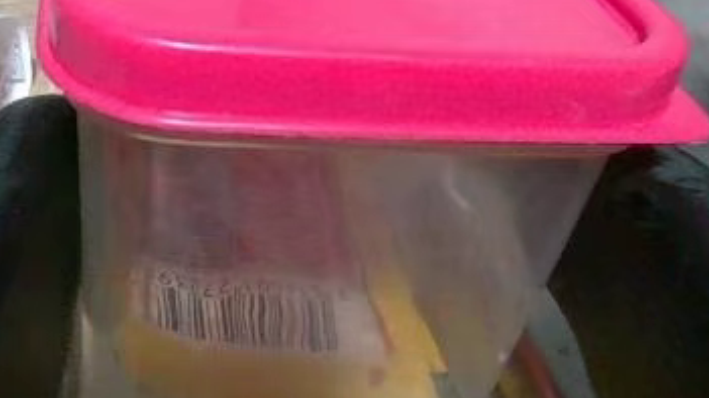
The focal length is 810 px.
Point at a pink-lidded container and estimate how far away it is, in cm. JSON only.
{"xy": [356, 79], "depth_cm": 6.6}
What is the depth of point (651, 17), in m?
0.079
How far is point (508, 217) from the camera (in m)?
0.081
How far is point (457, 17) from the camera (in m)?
0.078
